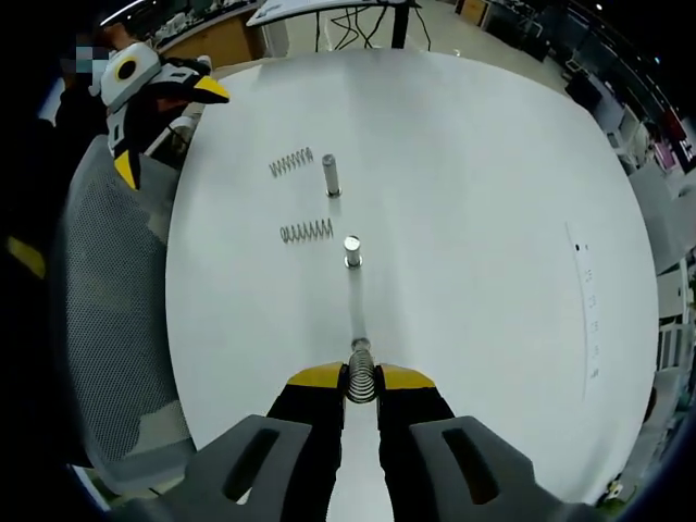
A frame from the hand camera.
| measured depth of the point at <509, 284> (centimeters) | 22.1 |
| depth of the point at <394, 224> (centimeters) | 23.5 |
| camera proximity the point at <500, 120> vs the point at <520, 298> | point at <520, 298> |
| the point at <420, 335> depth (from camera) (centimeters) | 21.0 |
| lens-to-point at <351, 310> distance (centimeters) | 21.6 |
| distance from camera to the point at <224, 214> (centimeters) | 23.8 |
